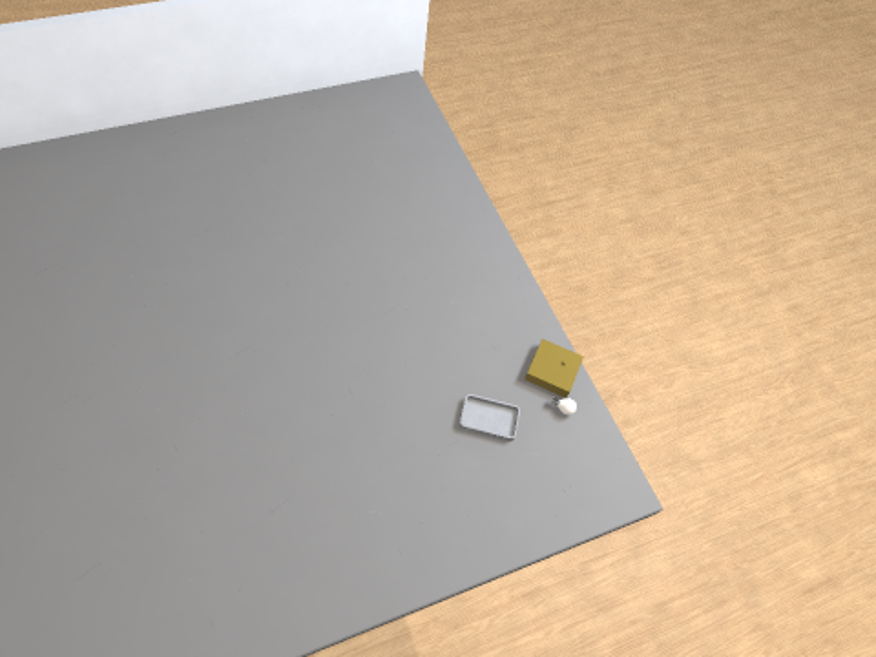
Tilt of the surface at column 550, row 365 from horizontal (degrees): 0 degrees
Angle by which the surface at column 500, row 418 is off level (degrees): 1 degree
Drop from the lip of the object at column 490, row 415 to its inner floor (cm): 1.0 cm
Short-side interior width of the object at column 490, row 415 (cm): 4.9 cm
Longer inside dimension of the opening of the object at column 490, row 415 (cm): 7.9 cm
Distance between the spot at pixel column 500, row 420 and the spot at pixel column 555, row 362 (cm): 13.0 cm
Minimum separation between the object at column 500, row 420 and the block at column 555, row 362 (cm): 5.4 cm
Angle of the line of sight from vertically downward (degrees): 31 degrees
